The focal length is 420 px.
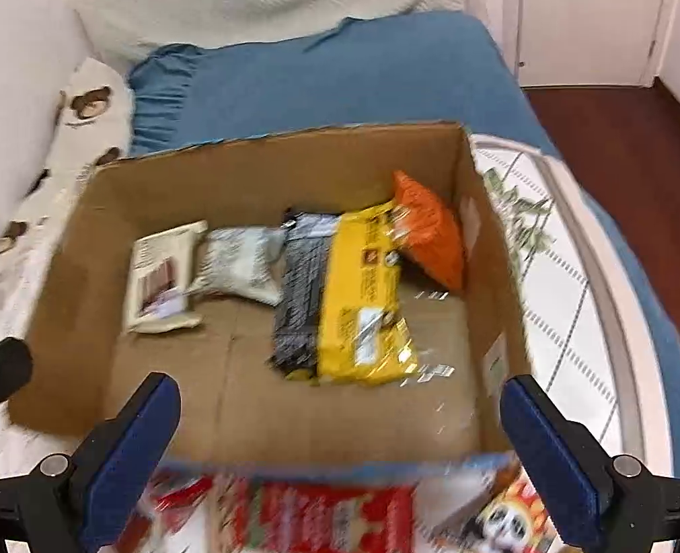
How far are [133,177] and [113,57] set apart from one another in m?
1.516

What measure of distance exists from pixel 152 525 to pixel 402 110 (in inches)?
40.19

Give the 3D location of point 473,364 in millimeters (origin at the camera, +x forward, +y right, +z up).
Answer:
(302, 102, -68)

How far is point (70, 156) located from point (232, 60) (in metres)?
0.657

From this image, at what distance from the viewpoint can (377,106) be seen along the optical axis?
40.86 inches

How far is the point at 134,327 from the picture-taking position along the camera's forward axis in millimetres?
330

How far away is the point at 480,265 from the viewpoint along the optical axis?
11.49 inches

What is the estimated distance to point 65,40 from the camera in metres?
1.181

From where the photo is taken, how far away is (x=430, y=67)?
109.0cm

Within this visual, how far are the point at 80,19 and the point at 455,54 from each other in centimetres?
150.1

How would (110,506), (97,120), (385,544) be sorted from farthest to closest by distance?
(97,120)
(385,544)
(110,506)

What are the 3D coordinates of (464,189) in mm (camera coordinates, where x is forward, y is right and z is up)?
(321, 101, 70)

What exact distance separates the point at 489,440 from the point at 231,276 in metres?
0.237

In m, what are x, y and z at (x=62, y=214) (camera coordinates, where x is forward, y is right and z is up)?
(1.014, -0.815, 0.176)

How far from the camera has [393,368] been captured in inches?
11.48

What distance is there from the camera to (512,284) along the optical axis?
0.754 feet

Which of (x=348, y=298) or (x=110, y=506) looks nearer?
(x=110, y=506)

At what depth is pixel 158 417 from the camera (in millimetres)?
94

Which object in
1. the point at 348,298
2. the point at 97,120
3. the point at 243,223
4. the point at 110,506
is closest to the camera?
the point at 110,506

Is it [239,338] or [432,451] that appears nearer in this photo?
[432,451]

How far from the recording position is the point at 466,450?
0.274m

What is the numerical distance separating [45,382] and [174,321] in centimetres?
12.4

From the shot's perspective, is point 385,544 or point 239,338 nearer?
point 385,544
